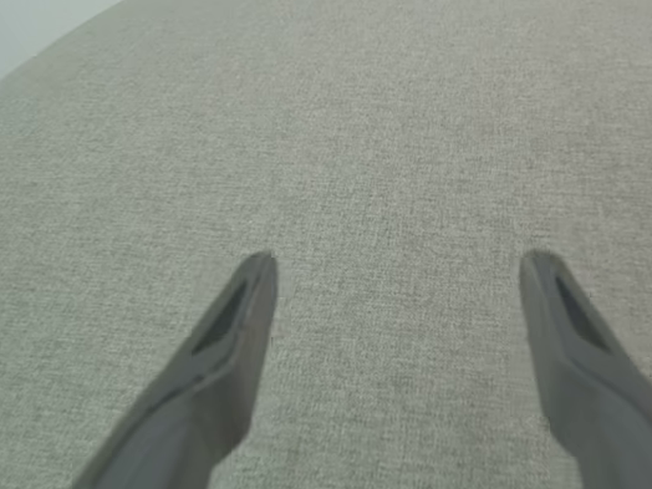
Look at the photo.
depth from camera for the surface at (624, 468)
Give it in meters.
0.067 m.
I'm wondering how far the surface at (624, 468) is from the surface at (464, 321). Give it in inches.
4.9 in.
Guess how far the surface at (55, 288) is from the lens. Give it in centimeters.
23.0 cm.
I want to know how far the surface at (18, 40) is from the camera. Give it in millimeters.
804 mm.
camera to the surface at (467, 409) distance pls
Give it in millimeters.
173 mm.
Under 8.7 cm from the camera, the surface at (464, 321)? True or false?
False.
